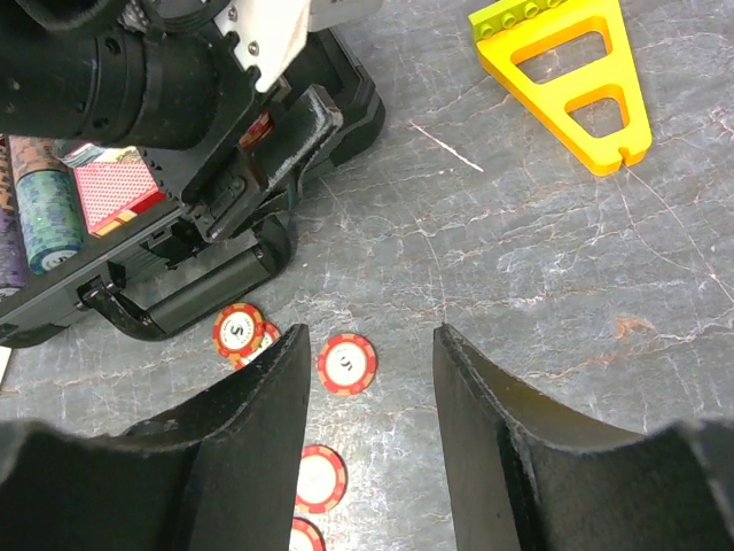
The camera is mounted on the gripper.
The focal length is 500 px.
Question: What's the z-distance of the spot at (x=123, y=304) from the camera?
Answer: 34.3 cm.

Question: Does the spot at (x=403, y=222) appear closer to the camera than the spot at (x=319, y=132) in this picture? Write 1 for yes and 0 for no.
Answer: 0

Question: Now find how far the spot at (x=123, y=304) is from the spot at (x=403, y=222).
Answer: 20.0 cm.

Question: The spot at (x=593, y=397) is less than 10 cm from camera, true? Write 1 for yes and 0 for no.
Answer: 0

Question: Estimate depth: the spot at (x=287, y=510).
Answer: 10.6 cm.

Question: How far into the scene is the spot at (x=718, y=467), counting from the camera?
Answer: 3.2 cm.

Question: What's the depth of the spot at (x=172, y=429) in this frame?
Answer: 7.2 cm.

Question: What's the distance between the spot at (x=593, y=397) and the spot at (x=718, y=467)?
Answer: 27.1 cm.

